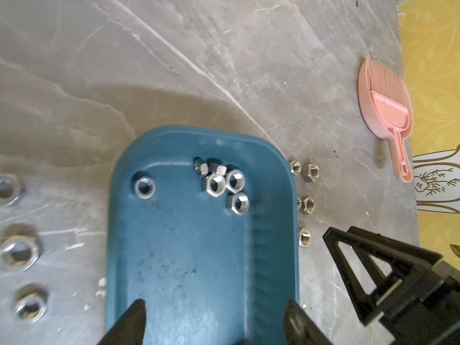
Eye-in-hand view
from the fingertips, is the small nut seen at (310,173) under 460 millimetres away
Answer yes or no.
Yes

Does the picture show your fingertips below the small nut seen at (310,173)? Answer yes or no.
Yes

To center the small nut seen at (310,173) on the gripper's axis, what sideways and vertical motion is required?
Right by 137 millimetres and down by 30 millimetres

